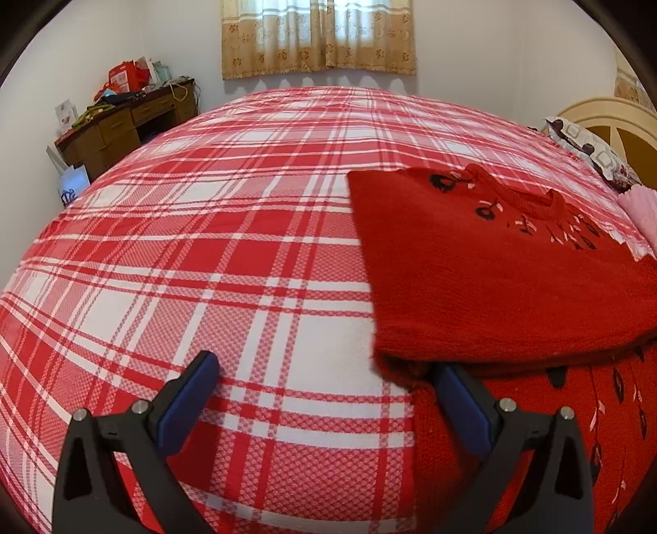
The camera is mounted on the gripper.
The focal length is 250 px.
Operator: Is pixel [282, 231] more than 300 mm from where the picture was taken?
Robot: No.
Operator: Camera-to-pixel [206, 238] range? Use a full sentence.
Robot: Pixel [206, 238] lies at roughly 179 mm from the camera.
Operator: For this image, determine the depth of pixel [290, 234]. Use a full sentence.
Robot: The z-distance from the camera to pixel [290, 234] is 178 mm.
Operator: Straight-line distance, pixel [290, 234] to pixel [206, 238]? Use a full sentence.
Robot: The estimated distance from pixel [206, 238] to pixel [290, 234] is 67 mm.
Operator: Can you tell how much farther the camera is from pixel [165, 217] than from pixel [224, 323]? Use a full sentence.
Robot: Along the viewing axis, pixel [165, 217] lies beyond pixel [224, 323] by 76 mm.
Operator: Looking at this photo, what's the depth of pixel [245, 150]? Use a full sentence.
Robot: Pixel [245, 150] is at a depth of 300 mm.
